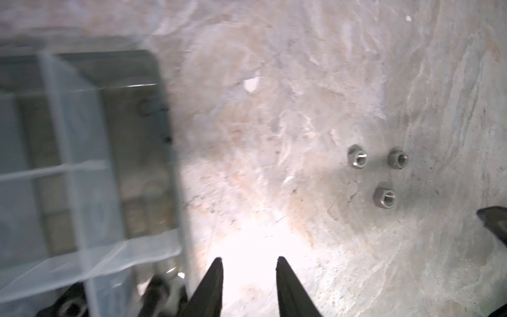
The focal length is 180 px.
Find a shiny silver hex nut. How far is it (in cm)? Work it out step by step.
Pixel: (398, 157)
Edges: (388, 159), (408, 159)
Size in the image = 408 - 388 = 20 px
Real size: about 2.6 cm
Depth = focal length * real size / size in the image = 180 * 2.6 / 20 = 23.4 cm
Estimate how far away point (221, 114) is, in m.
0.198
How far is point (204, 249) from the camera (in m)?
0.196
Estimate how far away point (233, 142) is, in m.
0.201
